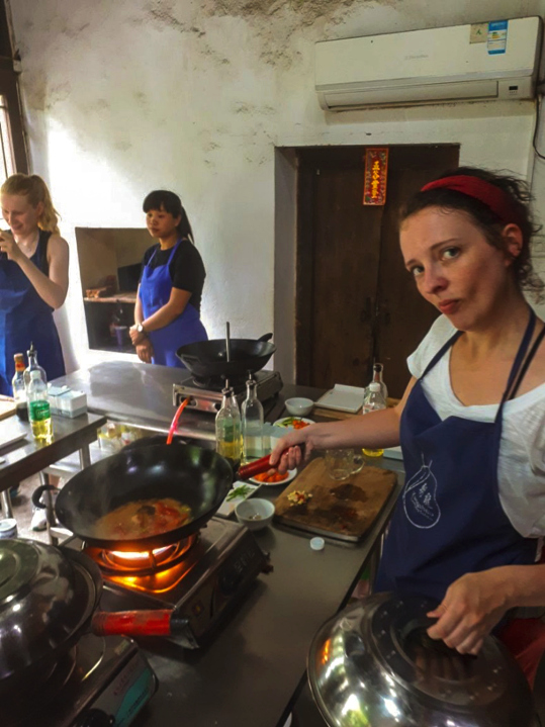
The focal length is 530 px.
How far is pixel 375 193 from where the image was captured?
3.37m

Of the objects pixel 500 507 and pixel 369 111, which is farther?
pixel 369 111

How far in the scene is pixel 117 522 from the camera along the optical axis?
3.83 feet

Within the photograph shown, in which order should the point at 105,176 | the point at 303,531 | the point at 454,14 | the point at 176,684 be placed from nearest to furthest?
the point at 176,684, the point at 303,531, the point at 454,14, the point at 105,176

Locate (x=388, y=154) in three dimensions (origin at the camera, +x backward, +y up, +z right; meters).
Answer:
(-3.29, 1.29, 0.72)

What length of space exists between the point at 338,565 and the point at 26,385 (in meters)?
1.41

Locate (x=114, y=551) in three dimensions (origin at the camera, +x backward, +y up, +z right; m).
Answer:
(-1.03, -0.36, -0.30)

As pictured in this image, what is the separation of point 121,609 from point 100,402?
1.33 meters

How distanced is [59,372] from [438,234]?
8.62 ft

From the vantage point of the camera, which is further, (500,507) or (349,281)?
(349,281)

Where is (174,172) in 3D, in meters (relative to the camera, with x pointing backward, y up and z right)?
(-3.64, 1.31, -0.67)

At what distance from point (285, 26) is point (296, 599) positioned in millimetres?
3128

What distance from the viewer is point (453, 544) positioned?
1.06 meters

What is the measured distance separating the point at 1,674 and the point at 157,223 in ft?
8.51

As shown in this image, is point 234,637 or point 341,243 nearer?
point 234,637

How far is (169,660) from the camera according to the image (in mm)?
1012

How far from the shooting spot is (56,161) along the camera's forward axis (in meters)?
4.08

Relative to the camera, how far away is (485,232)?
98 cm

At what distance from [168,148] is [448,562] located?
3321 millimetres

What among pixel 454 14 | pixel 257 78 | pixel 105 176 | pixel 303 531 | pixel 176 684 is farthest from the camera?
pixel 105 176

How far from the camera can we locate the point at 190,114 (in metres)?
3.50

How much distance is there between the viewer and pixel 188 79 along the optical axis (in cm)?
345

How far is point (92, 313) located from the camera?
4363 millimetres
